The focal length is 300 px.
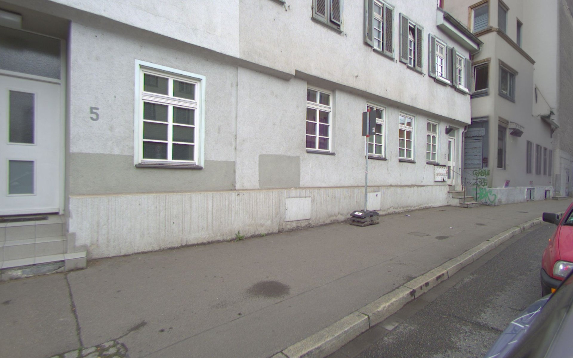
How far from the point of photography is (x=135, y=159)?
4.87m

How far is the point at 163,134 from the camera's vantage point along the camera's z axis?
5.24 metres

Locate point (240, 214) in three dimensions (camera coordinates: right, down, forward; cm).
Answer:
(-85, 75, 595)

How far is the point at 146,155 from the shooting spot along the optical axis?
16.5 ft

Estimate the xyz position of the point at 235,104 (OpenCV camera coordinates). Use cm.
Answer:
(-96, -140, 604)

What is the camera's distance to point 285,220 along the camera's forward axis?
6.71m

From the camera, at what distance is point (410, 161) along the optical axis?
34.9ft

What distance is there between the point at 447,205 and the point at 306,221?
8.00 m

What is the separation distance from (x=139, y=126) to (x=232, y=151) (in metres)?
1.78

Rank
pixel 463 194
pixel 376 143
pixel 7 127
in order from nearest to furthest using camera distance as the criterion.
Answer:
1. pixel 7 127
2. pixel 376 143
3. pixel 463 194

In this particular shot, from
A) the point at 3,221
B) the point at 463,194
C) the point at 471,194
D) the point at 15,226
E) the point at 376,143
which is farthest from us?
the point at 471,194

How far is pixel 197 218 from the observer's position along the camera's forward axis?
535cm

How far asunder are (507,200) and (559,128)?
22.0 feet

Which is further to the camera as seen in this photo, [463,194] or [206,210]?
[463,194]

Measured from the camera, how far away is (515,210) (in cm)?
1112

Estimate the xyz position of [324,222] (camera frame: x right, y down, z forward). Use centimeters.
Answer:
(107, 115, 756)

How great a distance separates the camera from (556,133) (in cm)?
1596

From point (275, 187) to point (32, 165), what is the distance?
14.2ft

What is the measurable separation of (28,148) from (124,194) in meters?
1.74

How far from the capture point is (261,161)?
6383mm

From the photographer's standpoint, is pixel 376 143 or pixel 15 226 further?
pixel 376 143

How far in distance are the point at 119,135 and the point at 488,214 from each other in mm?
11179

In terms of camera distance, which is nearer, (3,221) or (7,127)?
(3,221)
